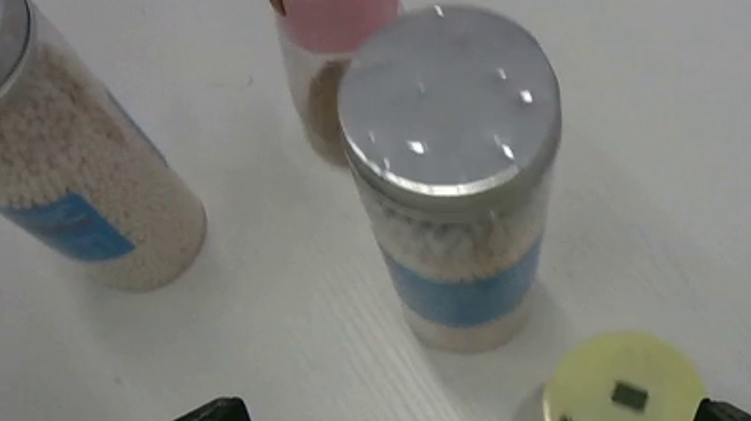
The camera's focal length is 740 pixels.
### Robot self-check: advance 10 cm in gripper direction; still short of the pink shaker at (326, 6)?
yes

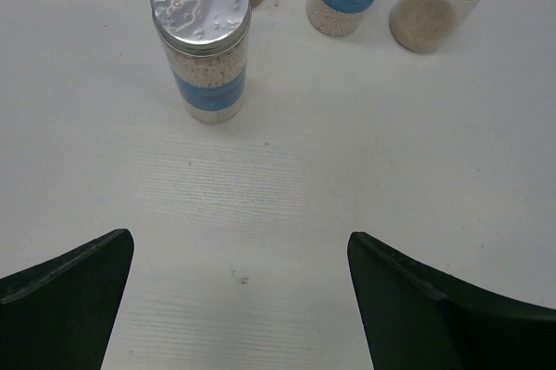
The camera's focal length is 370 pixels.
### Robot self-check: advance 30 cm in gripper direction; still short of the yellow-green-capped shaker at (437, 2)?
no

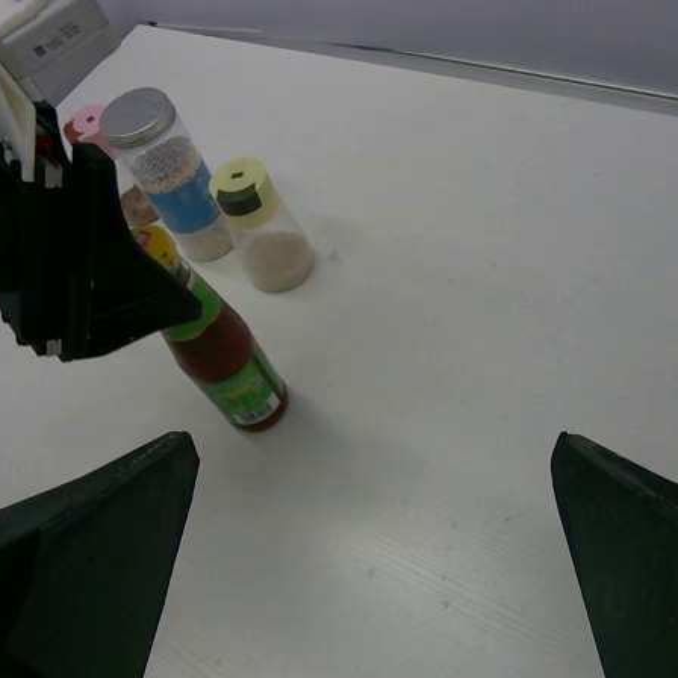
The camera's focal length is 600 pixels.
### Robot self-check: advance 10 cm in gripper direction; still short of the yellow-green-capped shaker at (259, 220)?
yes

